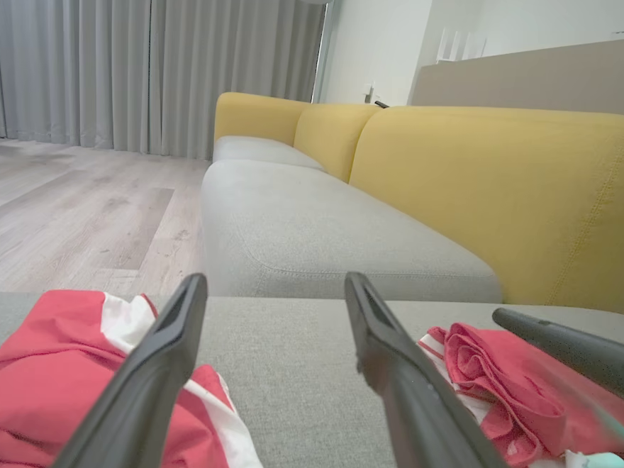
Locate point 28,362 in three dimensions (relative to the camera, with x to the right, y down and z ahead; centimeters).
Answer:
(-15.1, 6.8, 16.2)

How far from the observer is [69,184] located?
6.281ft

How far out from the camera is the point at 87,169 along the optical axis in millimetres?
2321

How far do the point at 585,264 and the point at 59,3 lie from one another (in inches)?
151.66

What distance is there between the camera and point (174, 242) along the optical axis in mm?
1393

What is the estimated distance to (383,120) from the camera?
1.47m

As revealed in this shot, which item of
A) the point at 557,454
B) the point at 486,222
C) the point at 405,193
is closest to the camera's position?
the point at 557,454

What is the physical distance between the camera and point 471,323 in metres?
0.42

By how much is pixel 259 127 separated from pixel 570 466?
2741 millimetres

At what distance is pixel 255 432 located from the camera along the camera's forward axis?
0.21 m

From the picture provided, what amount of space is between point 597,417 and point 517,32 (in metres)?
1.82

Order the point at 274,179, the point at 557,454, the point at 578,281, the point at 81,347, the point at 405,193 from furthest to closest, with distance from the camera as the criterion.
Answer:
the point at 405,193
the point at 274,179
the point at 578,281
the point at 557,454
the point at 81,347

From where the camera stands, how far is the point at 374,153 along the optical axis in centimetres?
148.5

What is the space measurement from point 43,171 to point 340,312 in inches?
96.78

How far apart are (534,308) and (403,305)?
0.787 feet

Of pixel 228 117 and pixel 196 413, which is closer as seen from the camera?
pixel 196 413

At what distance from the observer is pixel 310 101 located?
3.55 meters

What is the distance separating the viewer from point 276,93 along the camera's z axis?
344.4cm

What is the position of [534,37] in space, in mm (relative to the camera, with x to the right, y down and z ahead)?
(892, -790, 1509)

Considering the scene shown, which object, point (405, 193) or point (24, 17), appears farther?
point (24, 17)

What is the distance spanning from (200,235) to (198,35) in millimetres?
2428

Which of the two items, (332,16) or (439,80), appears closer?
(439,80)

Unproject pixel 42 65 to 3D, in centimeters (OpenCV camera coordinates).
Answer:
(-233.0, -147.9, 279.7)
